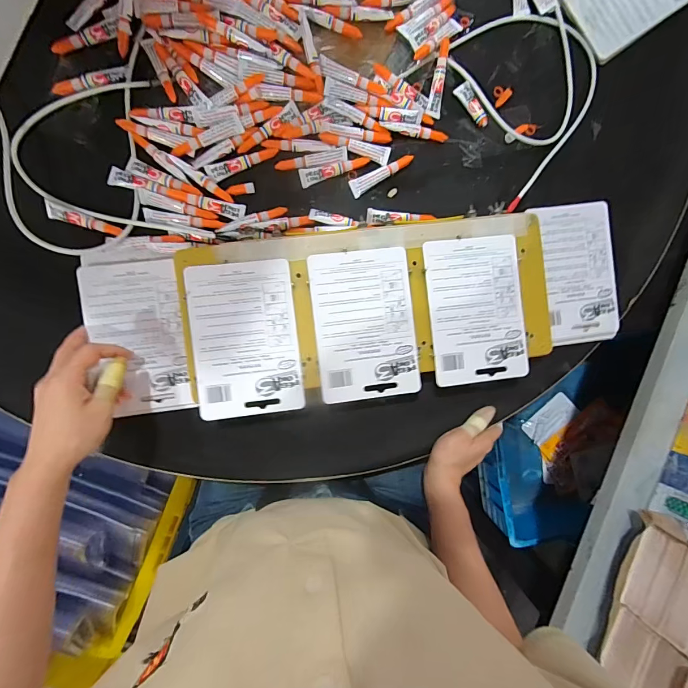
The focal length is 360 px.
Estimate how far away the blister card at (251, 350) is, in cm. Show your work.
Opposite edges: (235, 263), (253, 415)
Real span: about 16.5 cm
Span in the image = sqrt((253 - 235)^2 + (415 - 263)^2) = 153 px
Depth = focal length * real span / span in the image = 360 * 16.5 / 153 = 38.8 cm
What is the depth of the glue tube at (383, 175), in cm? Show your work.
Opposite edges: (349, 188), (413, 159)
Real span: about 8.4 cm
Span in the image = sqrt((413 - 349)^2 + (188 - 159)^2) = 70 px
Depth = focal length * real span / span in the image = 360 * 8.4 / 70 = 43.2 cm
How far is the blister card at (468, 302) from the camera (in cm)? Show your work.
Opposite edges: (468, 238), (483, 382)
Real span: about 16.4 cm
Span in the image = sqrt((483 - 468)^2 + (382 - 238)^2) = 145 px
Depth = focal length * real span / span in the image = 360 * 16.4 / 145 = 40.7 cm
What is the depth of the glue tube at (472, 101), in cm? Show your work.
Opposite edges: (458, 86), (487, 125)
Real span: about 6.0 cm
Span in the image = sqrt((487 - 458)^2 + (125 - 86)^2) = 49 px
Depth = focal length * real span / span in the image = 360 * 6.0 / 49 = 44.1 cm
